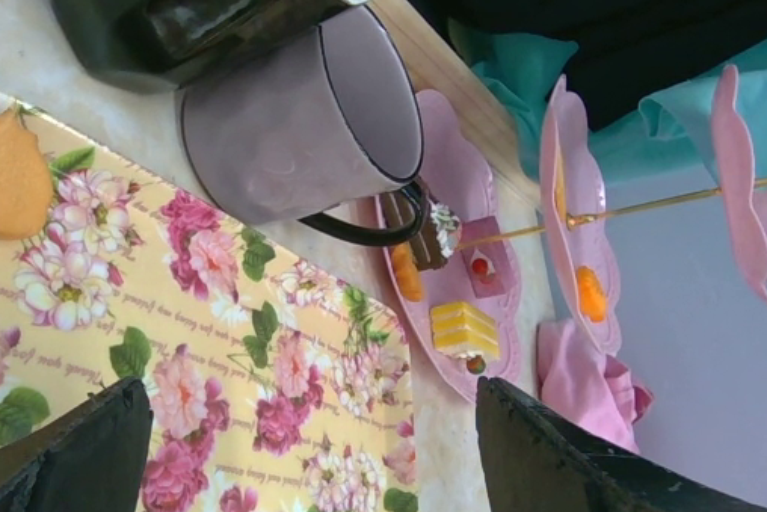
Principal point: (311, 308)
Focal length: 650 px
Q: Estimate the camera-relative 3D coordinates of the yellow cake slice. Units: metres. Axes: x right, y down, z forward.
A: 0.112, 0.021, 0.467
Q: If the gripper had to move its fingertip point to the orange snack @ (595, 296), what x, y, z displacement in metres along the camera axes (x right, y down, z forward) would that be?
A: 0.195, -0.027, 0.297
